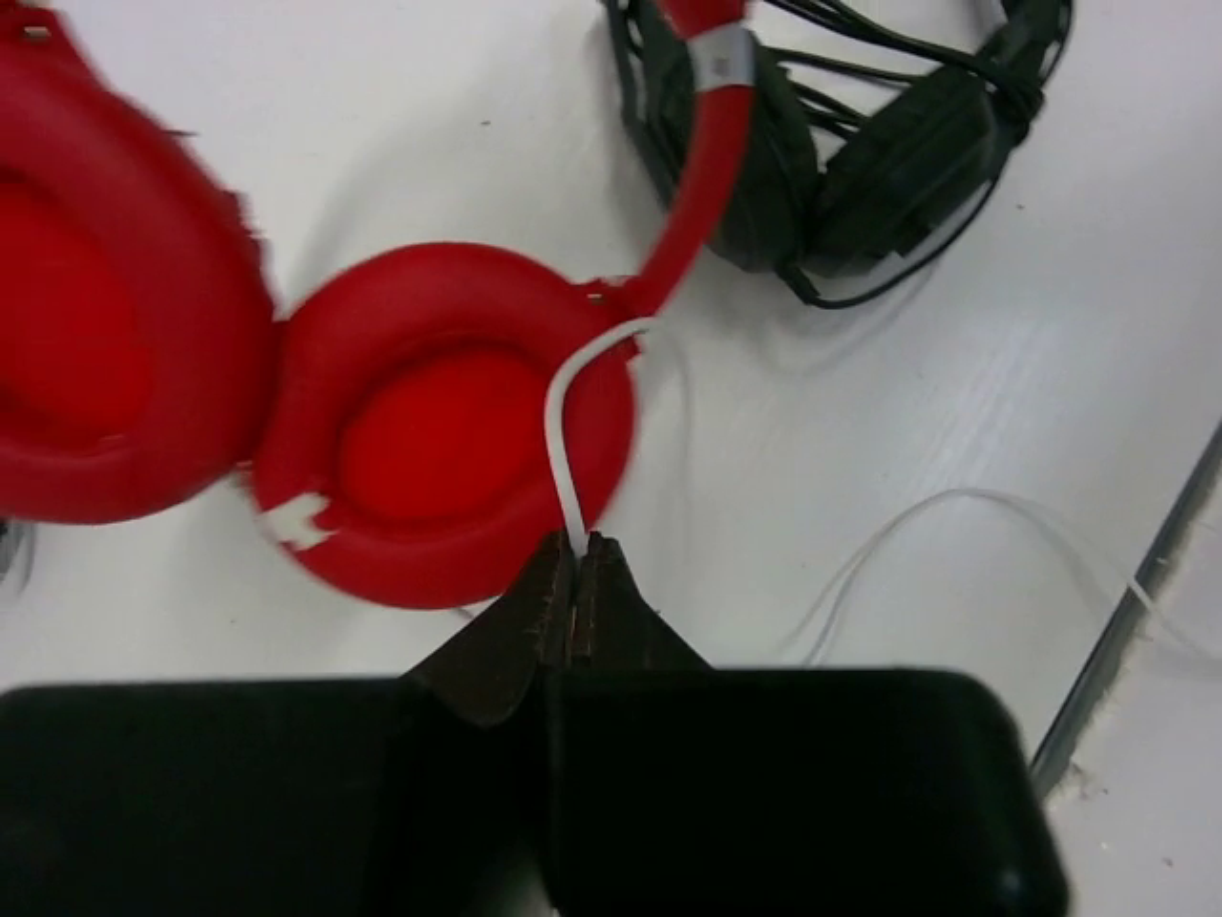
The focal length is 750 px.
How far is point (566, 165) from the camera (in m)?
0.33
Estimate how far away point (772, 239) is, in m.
0.27
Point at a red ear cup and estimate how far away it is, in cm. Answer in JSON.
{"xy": [405, 482], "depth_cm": 17.5}
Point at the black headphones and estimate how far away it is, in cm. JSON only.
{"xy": [909, 163], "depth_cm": 25.6}
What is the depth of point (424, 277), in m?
0.16
